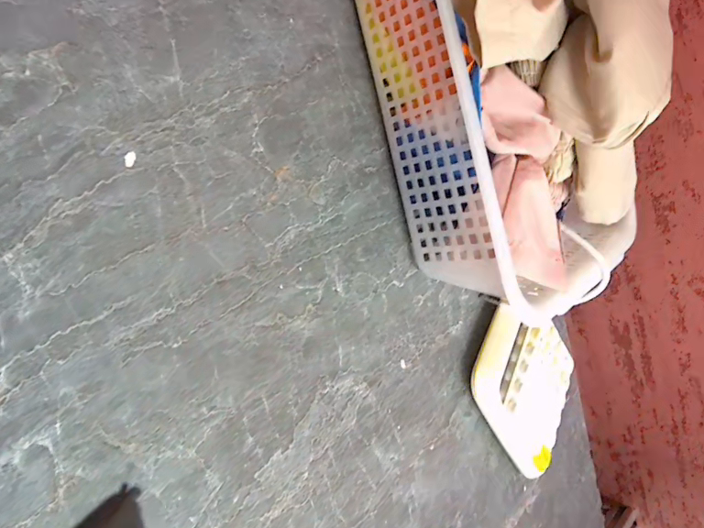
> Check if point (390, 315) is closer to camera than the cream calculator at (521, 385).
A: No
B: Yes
B
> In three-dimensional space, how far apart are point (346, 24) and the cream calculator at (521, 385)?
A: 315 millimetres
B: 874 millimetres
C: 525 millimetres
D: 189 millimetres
A
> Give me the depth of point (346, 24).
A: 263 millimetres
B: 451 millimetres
B
